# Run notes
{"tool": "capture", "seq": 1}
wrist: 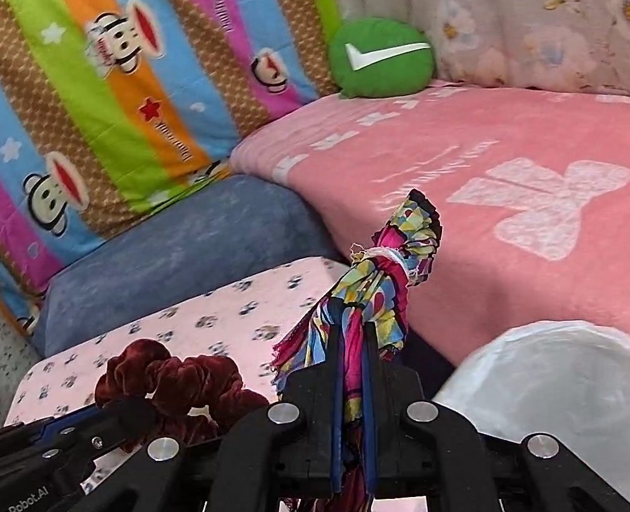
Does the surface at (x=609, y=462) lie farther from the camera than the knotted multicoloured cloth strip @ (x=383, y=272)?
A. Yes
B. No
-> A
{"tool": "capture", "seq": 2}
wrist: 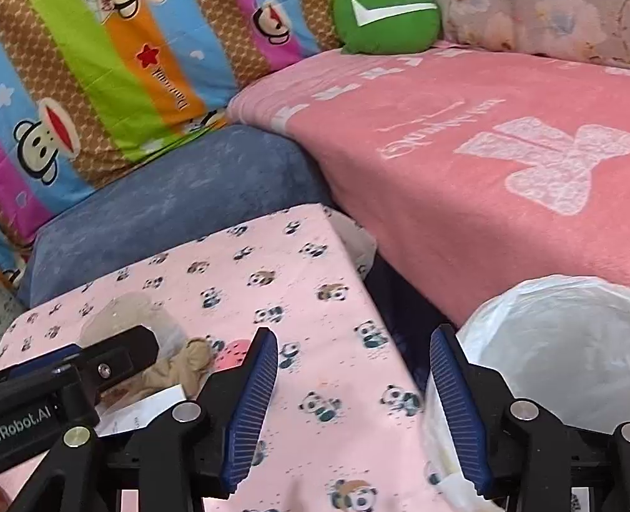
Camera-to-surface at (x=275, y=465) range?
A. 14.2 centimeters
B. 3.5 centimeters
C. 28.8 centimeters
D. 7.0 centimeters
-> C
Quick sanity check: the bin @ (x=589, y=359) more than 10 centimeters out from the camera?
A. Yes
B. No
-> A
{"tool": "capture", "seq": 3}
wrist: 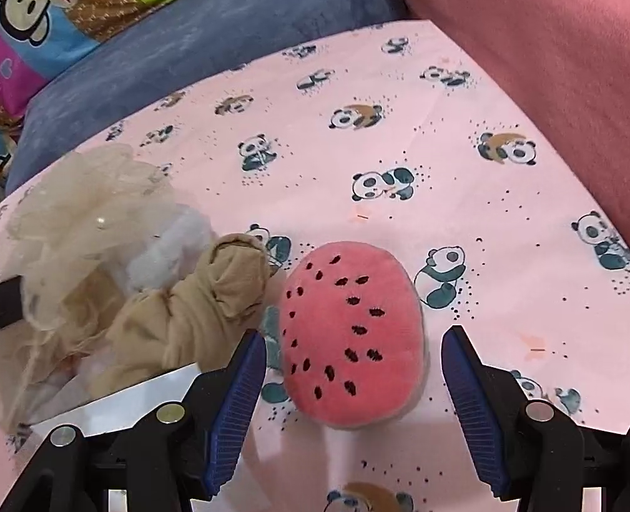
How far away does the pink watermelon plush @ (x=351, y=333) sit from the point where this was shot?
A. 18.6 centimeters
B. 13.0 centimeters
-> B
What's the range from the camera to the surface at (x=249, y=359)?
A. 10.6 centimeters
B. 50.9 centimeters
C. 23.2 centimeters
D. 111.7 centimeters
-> A
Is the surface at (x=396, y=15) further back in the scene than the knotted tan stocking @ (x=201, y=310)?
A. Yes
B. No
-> A
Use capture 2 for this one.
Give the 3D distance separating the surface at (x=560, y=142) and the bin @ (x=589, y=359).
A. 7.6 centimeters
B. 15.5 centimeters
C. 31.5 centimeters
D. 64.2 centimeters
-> C
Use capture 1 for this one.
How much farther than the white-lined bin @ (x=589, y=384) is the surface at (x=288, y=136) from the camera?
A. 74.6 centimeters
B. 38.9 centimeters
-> A
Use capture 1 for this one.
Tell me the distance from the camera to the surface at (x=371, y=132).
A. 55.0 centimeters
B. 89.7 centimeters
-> B
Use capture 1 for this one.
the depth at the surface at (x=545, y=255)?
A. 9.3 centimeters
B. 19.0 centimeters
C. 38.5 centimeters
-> C
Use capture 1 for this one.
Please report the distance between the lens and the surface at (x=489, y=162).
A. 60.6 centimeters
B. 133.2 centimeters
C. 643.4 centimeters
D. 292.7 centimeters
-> A
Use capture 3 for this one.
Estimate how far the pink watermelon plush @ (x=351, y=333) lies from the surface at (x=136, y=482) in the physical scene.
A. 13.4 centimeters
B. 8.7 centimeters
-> B
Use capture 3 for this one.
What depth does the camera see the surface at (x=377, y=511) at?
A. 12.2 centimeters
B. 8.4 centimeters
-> A
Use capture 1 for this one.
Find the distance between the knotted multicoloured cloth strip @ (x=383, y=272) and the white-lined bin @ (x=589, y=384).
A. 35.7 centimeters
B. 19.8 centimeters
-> A
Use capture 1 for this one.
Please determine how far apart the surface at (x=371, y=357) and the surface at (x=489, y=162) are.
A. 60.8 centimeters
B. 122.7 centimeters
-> A
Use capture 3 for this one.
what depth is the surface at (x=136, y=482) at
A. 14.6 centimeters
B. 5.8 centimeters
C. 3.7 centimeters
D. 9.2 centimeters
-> B
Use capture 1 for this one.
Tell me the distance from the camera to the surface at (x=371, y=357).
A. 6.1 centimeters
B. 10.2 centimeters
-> B
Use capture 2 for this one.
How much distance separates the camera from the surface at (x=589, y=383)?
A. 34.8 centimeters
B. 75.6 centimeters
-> A
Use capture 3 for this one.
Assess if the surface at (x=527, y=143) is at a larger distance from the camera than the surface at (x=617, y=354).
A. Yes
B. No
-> A
